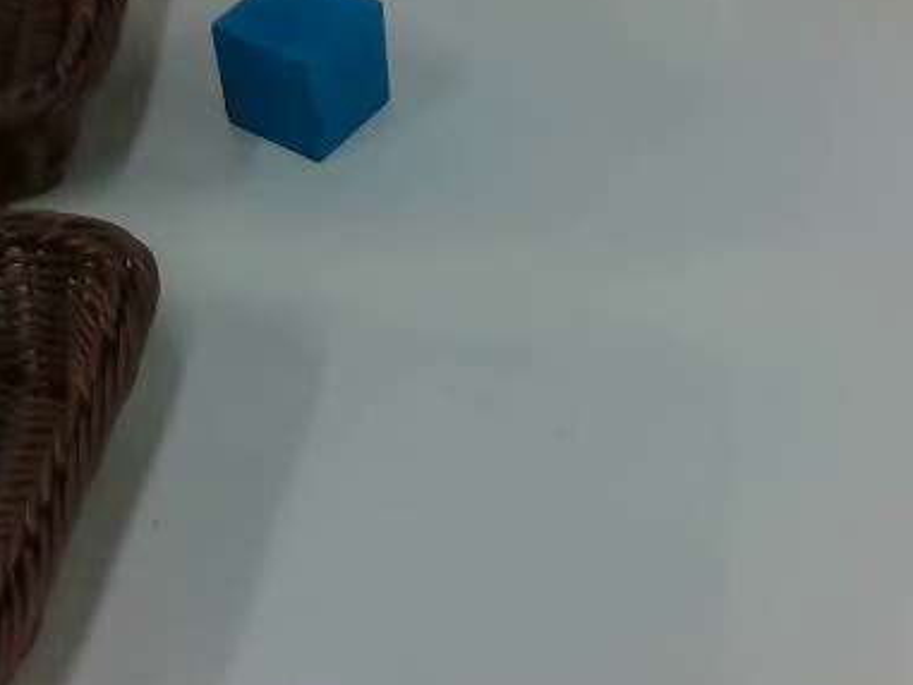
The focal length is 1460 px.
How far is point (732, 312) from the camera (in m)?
0.522
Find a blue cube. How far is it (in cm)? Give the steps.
Position in the image: (300, 61)
Endpoints: (213, 21), (389, 98)
Size in the image = √((389 - 213)² + (98 - 21)²) = 192 px
Actual size ≈ 7.8 cm
Depth = focal length · actual size / size in the image = 1460 · 7.8 / 192 = 59.3 cm
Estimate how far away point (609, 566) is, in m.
0.455
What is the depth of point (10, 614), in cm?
39.0
